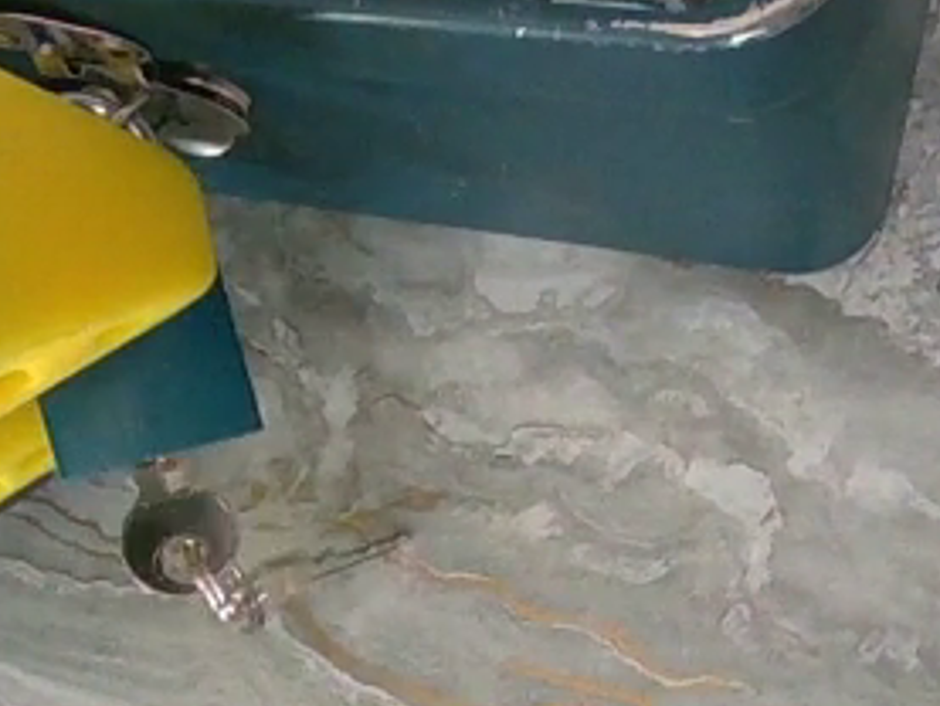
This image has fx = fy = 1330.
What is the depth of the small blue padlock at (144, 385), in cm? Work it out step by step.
Real size ≈ 2.2 cm
Opposite edges: (45, 416), (244, 356)
Size in pixels = √((244 - 45)² + (416 - 356)²) = 208 px
Distance = focal length × real size / size in pixels = 1330 × 2.2 / 208 = 14.1 cm
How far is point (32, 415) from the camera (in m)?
0.145
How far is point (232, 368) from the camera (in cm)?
14.9
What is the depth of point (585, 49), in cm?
11.7
